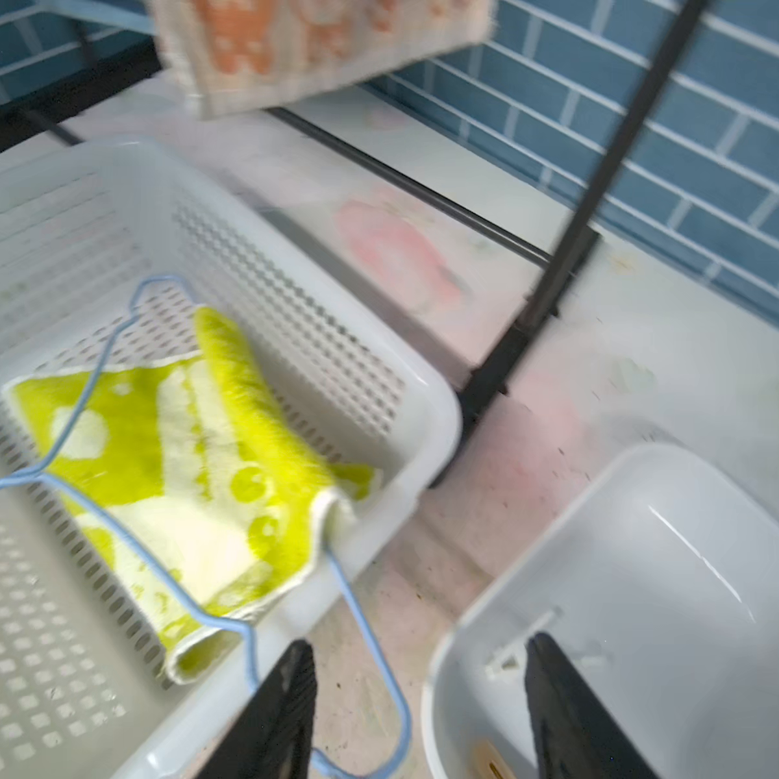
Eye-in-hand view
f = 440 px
Input: in my own camera frame should I move up or down so I'm pointing straight at the pale clothespin
Reply in plain English.
Output: Down, in the camera frame.
Input: Are my fingertips within 20in of the white tub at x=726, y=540? Write 1 for yes and 0 for no.
Output: 1
Input: What lateral offset do the fingertips have to make up to be aligned with the pale clothespin in inches? Reply in plain English.
Output: 2.4in right or so.
Input: How far back from the lens is the pale clothespin in inches? Reply in plain English.
Output: The pale clothespin sits about 10.9in away.
